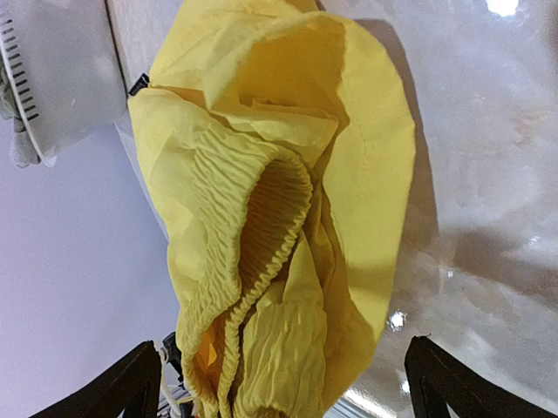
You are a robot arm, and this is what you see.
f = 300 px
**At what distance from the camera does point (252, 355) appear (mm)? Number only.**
114

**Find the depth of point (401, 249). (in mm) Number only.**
124

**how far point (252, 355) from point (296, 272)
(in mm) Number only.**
40

